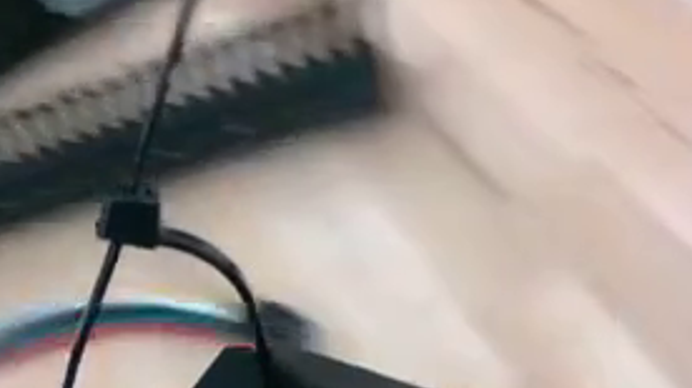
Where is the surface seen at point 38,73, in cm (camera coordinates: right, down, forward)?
(-21.4, -8.5, 54.5)

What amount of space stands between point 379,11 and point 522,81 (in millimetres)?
106

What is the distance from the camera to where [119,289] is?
0.40 meters

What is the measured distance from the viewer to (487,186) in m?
0.39

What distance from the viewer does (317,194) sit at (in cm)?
41.2

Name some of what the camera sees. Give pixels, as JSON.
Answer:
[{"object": "looped black zip tie", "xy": [124, 231]}]

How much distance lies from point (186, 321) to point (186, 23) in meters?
0.23

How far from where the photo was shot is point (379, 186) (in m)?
0.41

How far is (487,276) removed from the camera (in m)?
0.36

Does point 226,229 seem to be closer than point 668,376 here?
No

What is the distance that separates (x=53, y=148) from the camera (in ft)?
1.44

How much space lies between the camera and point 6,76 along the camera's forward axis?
1.805ft

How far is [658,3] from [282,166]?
199 millimetres

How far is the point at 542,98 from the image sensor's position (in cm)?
41.7

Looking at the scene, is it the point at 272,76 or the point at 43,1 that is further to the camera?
the point at 43,1

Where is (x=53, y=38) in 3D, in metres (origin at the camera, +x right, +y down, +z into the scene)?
(-0.205, -0.110, 0.551)

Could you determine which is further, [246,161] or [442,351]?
[246,161]

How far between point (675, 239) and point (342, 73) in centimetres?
16.8
